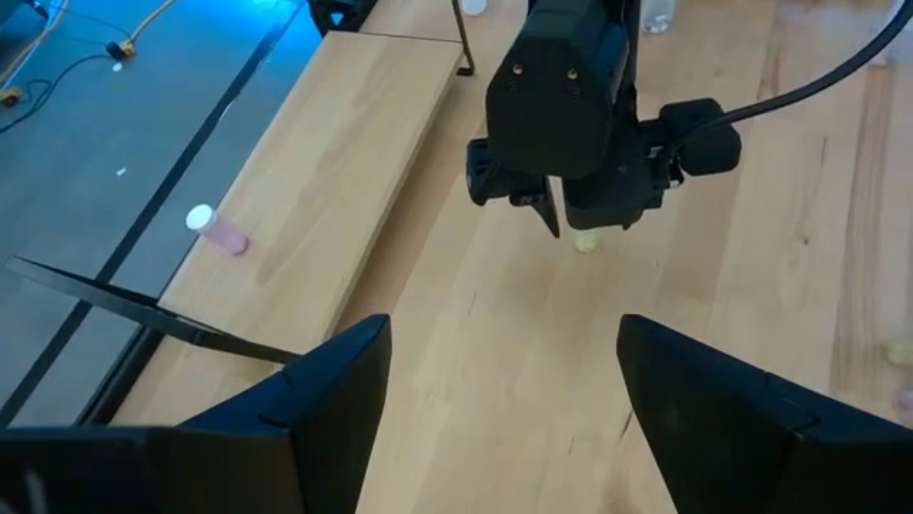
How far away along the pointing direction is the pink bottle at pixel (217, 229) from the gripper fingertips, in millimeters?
Roughly 335 mm
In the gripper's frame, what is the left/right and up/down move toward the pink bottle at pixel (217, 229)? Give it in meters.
Left: 0.249 m / down: 0.068 m
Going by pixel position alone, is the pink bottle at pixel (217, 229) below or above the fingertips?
Above
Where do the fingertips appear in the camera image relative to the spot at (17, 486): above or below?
Above
